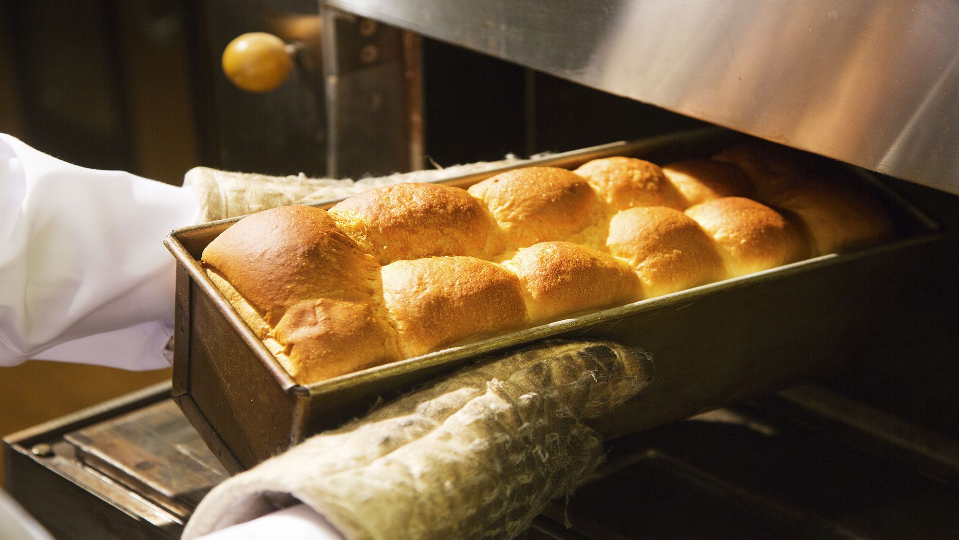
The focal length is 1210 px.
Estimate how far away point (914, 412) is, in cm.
70.4
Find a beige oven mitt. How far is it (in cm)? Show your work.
Pixel: (448, 451)
Endpoints: (183, 536), (647, 382)
Size in pixels = sqrt((647 - 183)^2 + (536 - 382)^2) = 489 px
Real size ≈ 19.4 cm
Distance = focal length * real size / size in pixels = 1210 * 19.4 / 489 = 48.0 cm
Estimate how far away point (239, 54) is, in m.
0.73
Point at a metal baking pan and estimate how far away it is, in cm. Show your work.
Pixel: (671, 330)
Endpoints: (176, 377), (895, 290)
Size in pixels = sqrt((895 - 176)^2 + (377 - 290)^2) = 724 px
Real size ≈ 34.0 cm
Distance = focal length * real size / size in pixels = 1210 * 34.0 / 724 = 56.8 cm
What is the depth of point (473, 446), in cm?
47.8
